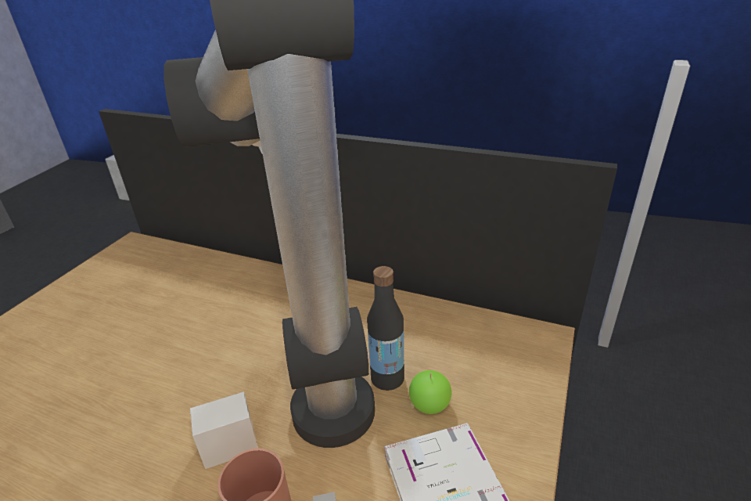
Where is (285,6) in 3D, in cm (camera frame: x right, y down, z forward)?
(-7.2, -19.5, 39.9)

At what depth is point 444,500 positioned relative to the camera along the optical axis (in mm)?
672

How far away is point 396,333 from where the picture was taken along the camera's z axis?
79.6 centimetres

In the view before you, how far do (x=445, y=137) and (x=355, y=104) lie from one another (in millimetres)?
595

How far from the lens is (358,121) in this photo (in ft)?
10.320

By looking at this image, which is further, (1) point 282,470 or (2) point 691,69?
(2) point 691,69

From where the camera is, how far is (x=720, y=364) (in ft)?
6.373

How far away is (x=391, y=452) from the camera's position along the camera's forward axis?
737 millimetres

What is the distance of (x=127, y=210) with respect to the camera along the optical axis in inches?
128.20

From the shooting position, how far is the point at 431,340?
960mm

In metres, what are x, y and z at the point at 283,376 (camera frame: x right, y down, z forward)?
(-0.166, 0.228, 0.898)

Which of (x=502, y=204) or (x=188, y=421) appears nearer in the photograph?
(x=188, y=421)

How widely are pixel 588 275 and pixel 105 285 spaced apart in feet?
3.467

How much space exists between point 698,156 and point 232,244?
257.3cm

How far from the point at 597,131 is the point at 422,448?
2.518m

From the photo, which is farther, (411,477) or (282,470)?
(411,477)

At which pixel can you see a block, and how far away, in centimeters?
(222, 429), 72.0 centimeters

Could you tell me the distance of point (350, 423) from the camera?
30.17 inches
